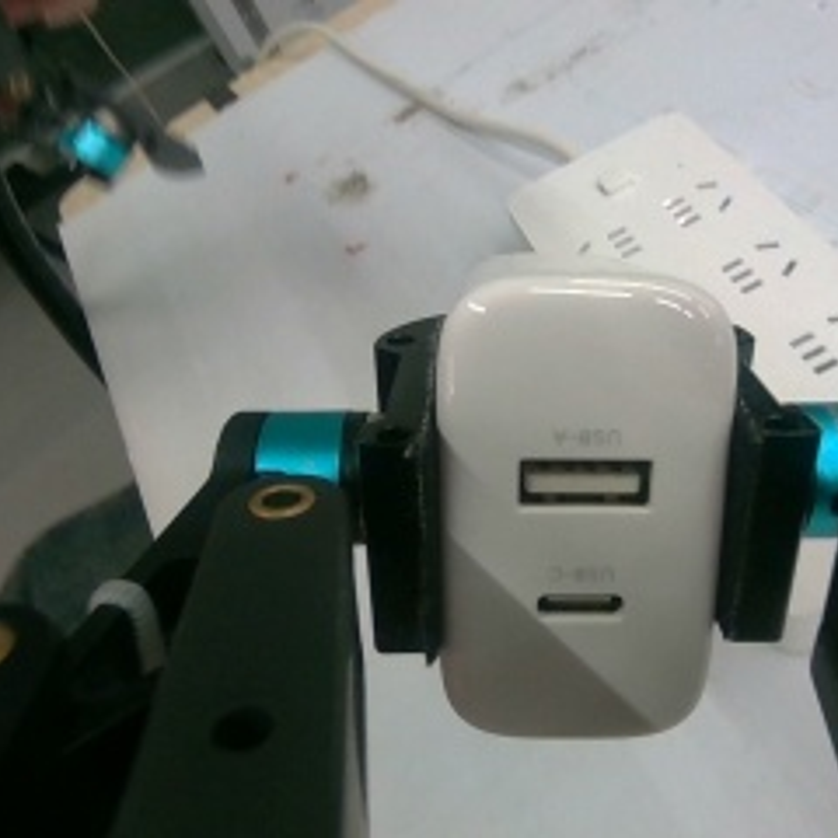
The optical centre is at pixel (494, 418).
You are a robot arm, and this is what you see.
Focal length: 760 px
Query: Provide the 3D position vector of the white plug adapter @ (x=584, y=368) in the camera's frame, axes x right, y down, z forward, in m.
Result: (0.010, -0.006, 0.087)
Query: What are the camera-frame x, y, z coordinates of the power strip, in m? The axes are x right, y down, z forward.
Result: (0.064, -0.085, 0.297)
